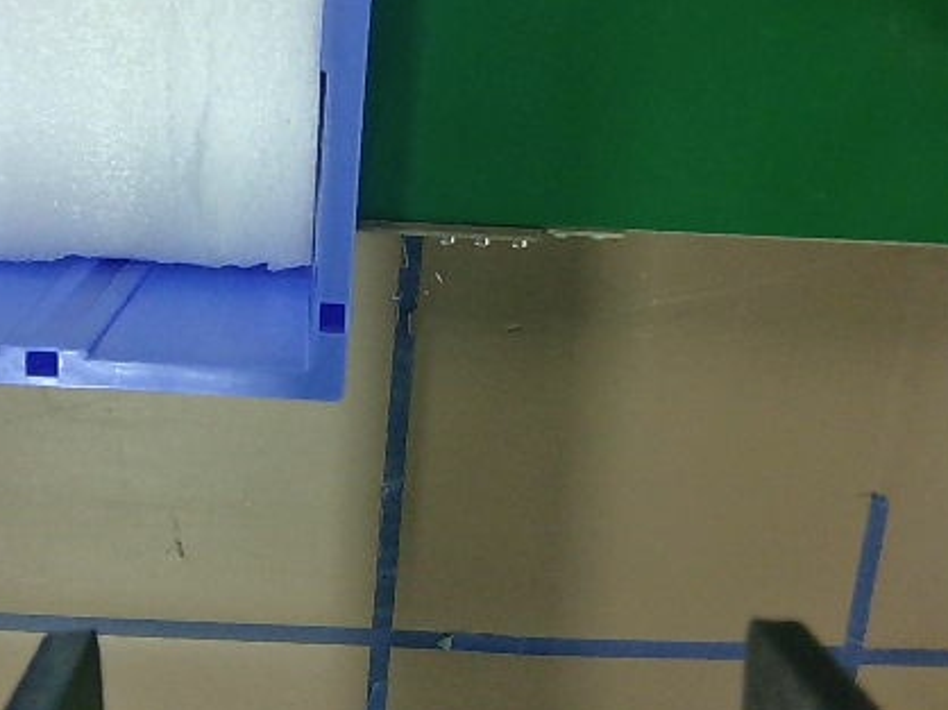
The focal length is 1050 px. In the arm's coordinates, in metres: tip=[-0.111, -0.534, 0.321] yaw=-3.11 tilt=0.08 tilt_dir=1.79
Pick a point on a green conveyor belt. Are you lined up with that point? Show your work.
Green conveyor belt: pixel (647, 26)
Going straight down, the gripper lands at: (353, 260)
Offset right in the image ≈ 0.108 m
Offset up in the image ≈ 0.101 m
Image right, in the arm's axes = (cos(yaw), sin(yaw)) = (cos(-3.11), sin(-3.11)) = (-1.000, -0.032)
Image up, in the arm's axes = (-sin(yaw), cos(yaw)) = (0.032, -1.000)
Move = offset right * image right + offset up * image up = 0.108 * (-1.000, -0.032) + 0.101 * (0.032, -1.000) = (-0.105, -0.104) m
New position = tip + move = (-0.111, -0.534) + (-0.105, -0.104) = (-0.216, -0.638) m
Length of the move = sqrt((-0.105)^2 + (-0.104)^2) = 0.148 m
Lined up (within 0.02 m)? 0.148 >= 0.02, so no
